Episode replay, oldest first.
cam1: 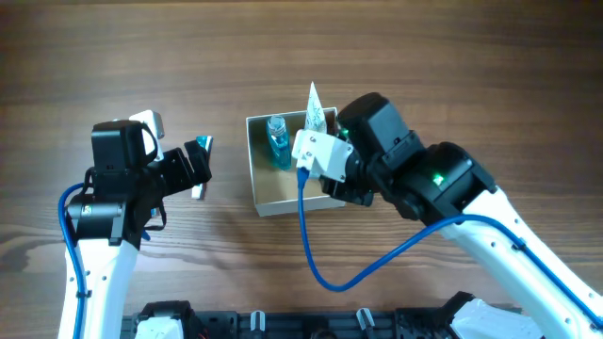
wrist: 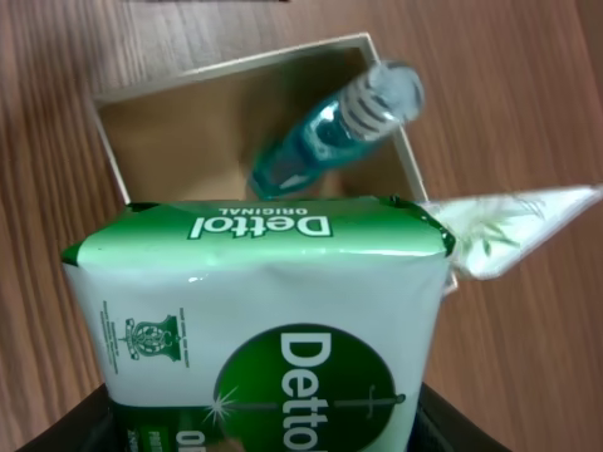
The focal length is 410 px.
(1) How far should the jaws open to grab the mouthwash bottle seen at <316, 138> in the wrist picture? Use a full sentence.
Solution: The real width of the mouthwash bottle seen at <316, 138> in the wrist picture is roughly 0.037 meters.
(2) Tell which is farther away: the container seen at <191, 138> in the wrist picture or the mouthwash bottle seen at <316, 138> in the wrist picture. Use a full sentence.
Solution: When the container seen at <191, 138> in the wrist picture and the mouthwash bottle seen at <316, 138> in the wrist picture are compared by camera distance, the farther is the container.
